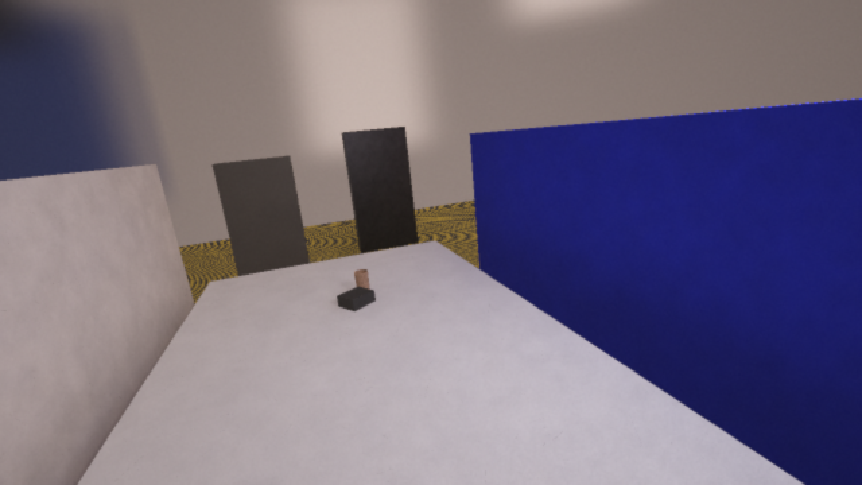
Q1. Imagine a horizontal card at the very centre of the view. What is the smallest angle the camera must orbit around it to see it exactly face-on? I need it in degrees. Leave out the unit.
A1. 75

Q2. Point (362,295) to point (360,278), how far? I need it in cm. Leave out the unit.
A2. 8

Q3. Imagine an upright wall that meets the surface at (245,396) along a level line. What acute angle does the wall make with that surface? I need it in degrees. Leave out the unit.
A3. 90

